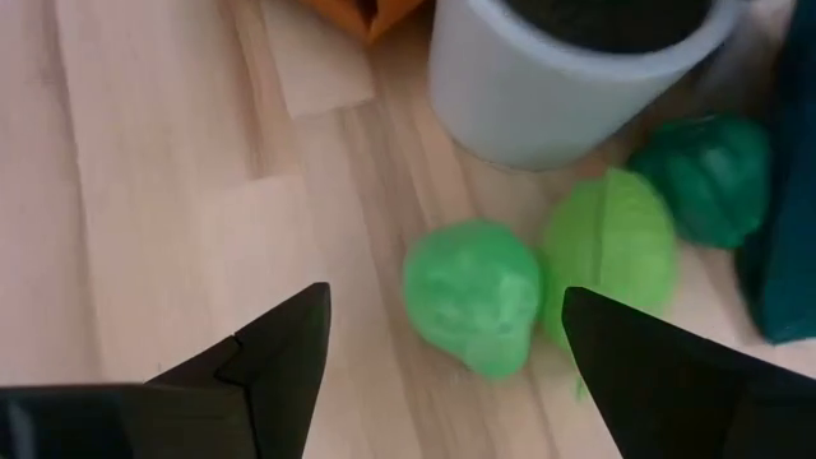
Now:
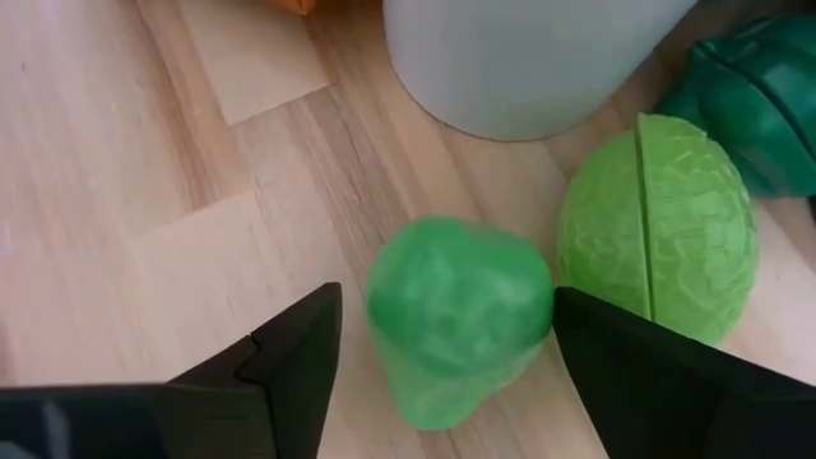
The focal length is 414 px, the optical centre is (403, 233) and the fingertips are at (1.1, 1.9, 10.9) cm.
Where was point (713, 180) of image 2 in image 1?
[649, 223]
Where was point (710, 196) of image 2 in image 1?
[645, 235]
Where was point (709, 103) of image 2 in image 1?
[664, 167]
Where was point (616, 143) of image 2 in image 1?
[586, 186]
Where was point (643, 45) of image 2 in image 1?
[623, 113]
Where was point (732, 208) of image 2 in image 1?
[659, 245]
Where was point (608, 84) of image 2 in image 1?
[593, 138]
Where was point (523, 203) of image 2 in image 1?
[513, 219]
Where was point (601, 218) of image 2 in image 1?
[567, 239]
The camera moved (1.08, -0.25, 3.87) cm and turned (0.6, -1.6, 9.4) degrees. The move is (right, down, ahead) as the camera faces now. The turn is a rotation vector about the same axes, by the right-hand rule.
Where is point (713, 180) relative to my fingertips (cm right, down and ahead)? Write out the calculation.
Same point in image 1: (649, 223)
Lens distortion: small
Without the rotation = (649, 223) rotated by (-0.6, 1.6, -9.4) degrees = (660, 186)
Parallax in x = 660 - 713 = -53 px
Pixels from centre = 660 - 403 = 257 px
Depth = (focal length * move right - pixels from centre * move ahead) / parallax = (414 * 1.08 - 257 * 3.87) / (-53) = (447.12 - 994.59) / (-53) = -547.47 / (-53) = 10.3 cm
Right of the camera = (x - centre x) * depth / focal length = (713 - 403) * 10.3 / 414 = 7.7 cm
Down from the camera = (y - centre y) * depth / focal length = (180 - 233) * 10.3 / 414 = -1.3 cm
From the fingertips = (right, down, depth) - fingertips = (7.7, -1.3, 10.3) - (1.1, 1.9, 10.9) = (6.6, -3.2, -0.6) cm
Between the fingers? no
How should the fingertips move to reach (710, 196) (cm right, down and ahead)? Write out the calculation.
Same point in image 1: (645, 235)
Lens distortion: small
Without the rotation = (645, 235) rotated by (-0.6, 1.6, -9.4) degrees = (658, 198)
Parallax in x = 658 - 710 = -52 px
Pixels from centre = 658 - 403 = 255 px
Depth = (focal length * move right - pixels from centre * move ahead) / parallax = (414 * 1.08 - 255 * 3.87) / (-52) = (447.12 - 986.85) / (-52) = -539.73 / (-52) = 10.4 cm
Right of the camera = (x - centre x) * depth / focal length = (710 - 403) * 10.4 / 414 = 7.7 cm
Down from the camera = (y - centre y) * depth / focal length = (196 - 233) * 10.4 / 414 = -0.9 cm
From the fingertips = (right, down, depth) - fingertips = (7.7, -0.9, 10.4) - (1.1, 1.9, 10.9) = (6.6, -2.8, -0.5) cm
Between the fingers? no
